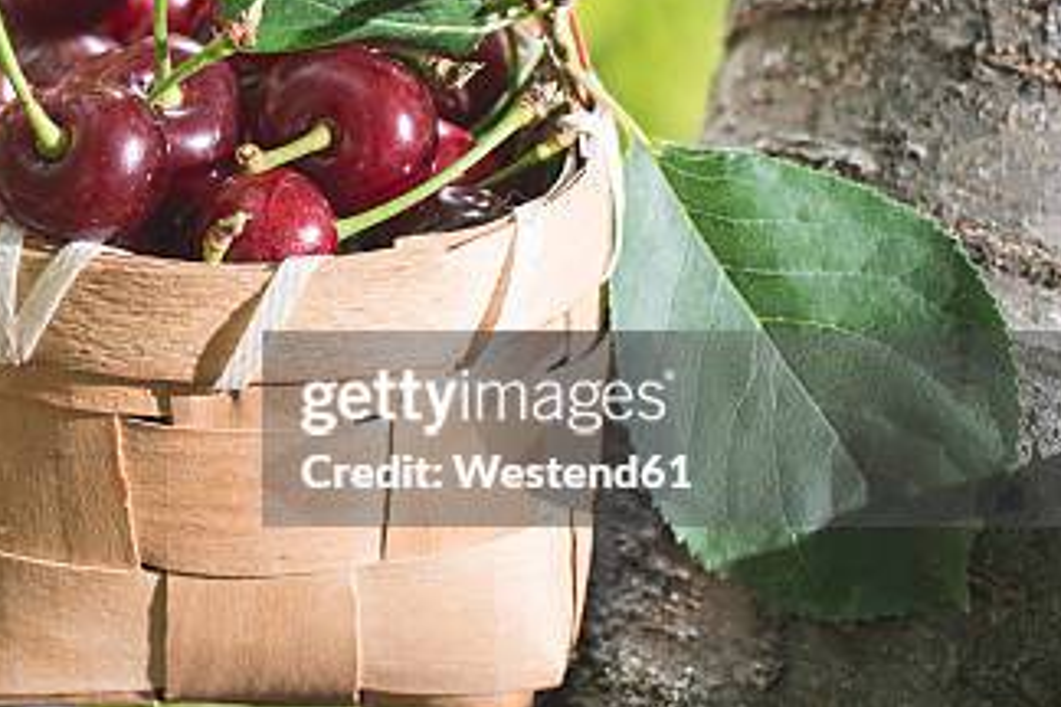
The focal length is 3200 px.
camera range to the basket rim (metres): 0.426
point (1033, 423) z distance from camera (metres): 0.469
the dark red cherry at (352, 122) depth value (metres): 0.453
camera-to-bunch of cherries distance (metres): 0.465
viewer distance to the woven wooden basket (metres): 0.436
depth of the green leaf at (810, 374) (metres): 0.471
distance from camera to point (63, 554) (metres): 0.459
